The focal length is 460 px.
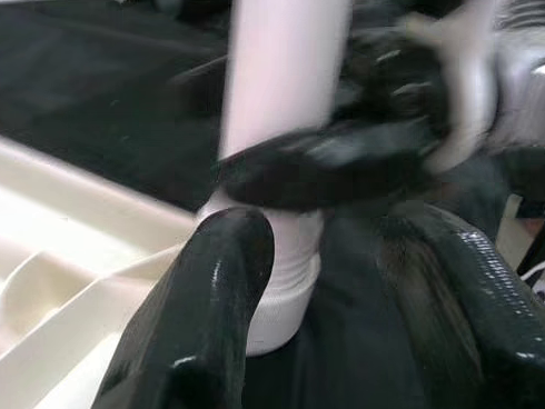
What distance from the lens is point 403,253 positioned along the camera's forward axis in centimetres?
8.5

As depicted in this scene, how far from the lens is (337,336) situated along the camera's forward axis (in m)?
0.216

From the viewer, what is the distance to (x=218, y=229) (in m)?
0.083

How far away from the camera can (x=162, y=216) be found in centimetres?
23.7

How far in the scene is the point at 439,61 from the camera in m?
0.165

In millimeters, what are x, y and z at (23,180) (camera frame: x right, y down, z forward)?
(-150, -14, 273)

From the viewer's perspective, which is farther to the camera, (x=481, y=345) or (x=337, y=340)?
(x=337, y=340)

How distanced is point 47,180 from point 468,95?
23.2cm

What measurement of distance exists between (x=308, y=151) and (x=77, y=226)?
165mm

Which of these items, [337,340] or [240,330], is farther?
[337,340]

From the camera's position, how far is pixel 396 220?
0.089m

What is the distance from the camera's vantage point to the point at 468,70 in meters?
0.170

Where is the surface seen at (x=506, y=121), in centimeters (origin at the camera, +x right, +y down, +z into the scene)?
(10.8, -3.8, 20.5)

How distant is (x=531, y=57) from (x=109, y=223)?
0.223 m

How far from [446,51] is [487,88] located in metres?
0.029

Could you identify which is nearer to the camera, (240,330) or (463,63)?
(240,330)

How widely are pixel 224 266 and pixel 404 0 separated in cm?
14.1

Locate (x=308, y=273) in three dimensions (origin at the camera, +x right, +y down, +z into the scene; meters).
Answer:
(0.015, 0.031, 0.197)

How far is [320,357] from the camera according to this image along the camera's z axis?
20.7 cm

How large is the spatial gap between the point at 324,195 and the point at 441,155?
0.059 meters

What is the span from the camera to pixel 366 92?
170 millimetres
